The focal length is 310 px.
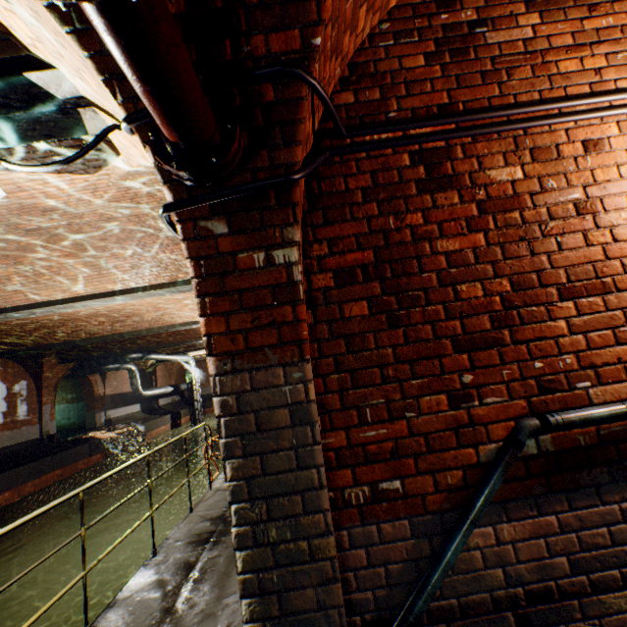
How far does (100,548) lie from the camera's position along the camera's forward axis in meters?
14.9

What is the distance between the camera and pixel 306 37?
54.8 inches

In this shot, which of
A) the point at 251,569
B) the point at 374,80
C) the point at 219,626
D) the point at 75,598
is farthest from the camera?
the point at 75,598

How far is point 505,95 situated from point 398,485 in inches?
90.9

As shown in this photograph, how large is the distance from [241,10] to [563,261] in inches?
78.8

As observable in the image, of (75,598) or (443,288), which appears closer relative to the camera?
(443,288)

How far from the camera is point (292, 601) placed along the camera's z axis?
1.31 m

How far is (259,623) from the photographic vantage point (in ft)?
4.27

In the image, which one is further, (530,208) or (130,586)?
(130,586)

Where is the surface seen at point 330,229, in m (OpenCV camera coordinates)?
(0.09, -0.47, 1.76)

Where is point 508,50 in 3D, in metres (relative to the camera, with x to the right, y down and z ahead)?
(1.21, -1.63, 1.94)

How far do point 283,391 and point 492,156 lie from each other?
5.84 ft

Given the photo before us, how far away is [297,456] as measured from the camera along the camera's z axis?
1.39m

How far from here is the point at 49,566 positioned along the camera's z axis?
42.5 ft

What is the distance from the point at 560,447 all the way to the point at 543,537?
0.43 m

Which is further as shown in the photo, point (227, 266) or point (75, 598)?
point (75, 598)

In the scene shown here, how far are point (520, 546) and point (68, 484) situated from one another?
1940cm

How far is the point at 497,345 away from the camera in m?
1.66

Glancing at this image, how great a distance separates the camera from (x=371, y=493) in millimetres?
1549

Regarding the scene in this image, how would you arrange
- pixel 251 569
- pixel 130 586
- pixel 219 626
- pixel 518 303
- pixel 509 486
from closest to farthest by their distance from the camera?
pixel 251 569, pixel 509 486, pixel 518 303, pixel 219 626, pixel 130 586

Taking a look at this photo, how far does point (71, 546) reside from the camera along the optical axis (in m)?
14.3

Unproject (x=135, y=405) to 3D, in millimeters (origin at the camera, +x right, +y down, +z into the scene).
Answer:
(-14031, 7284, 24849)

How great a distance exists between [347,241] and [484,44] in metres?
1.55
